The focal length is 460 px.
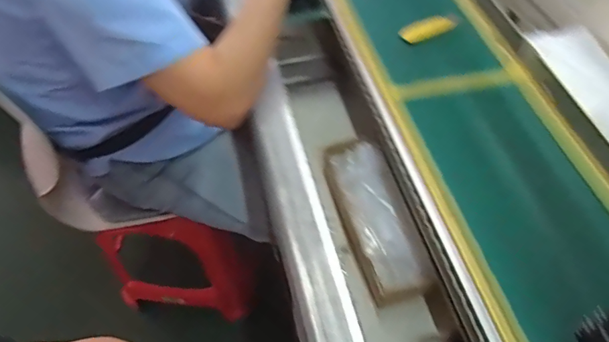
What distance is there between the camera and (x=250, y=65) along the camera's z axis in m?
0.534

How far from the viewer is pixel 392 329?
52.8 centimetres

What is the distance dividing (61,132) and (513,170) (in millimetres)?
609

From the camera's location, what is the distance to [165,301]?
43.60 inches

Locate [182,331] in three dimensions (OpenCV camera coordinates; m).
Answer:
(-0.309, 0.407, 1.159)

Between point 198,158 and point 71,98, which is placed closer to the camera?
point 71,98

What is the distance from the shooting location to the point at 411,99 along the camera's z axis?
1.886ft

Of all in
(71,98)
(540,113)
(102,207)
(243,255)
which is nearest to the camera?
(540,113)

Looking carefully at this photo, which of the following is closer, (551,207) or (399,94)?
(551,207)

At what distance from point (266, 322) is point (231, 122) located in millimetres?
754

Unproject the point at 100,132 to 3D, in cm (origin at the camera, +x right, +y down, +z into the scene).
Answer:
(-30.2, -5.6, 67.5)

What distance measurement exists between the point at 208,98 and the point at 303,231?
18.7cm

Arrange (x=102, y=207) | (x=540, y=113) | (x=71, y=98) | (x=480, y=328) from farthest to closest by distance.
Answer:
1. (x=102, y=207)
2. (x=71, y=98)
3. (x=540, y=113)
4. (x=480, y=328)

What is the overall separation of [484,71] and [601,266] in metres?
0.270

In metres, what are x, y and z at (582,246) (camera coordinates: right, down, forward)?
(0.285, 0.078, 0.473)

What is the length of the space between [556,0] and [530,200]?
371 millimetres

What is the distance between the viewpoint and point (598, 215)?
476 mm

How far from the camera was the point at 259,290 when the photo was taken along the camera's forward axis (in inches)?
45.65

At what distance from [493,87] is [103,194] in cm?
68.9

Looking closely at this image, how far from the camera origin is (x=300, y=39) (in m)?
0.776

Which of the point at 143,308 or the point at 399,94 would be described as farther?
the point at 143,308

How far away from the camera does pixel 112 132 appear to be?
684 mm

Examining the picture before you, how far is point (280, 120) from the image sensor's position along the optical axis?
52.8cm
